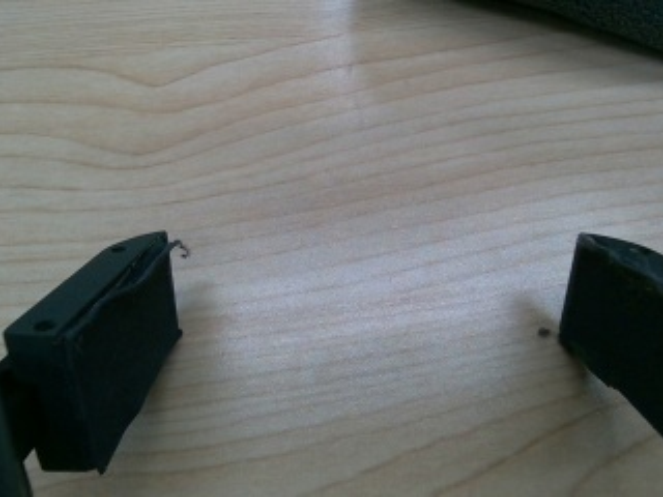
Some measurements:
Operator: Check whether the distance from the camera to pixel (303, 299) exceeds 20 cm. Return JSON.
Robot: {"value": false}
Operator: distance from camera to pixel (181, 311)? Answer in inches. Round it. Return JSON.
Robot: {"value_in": 4}
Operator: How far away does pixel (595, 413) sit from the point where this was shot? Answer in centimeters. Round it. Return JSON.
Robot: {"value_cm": 9}
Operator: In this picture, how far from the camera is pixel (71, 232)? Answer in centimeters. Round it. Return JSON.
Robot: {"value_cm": 11}
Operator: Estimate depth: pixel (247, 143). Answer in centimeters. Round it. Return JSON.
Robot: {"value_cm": 12}
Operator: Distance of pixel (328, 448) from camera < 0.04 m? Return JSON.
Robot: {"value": false}
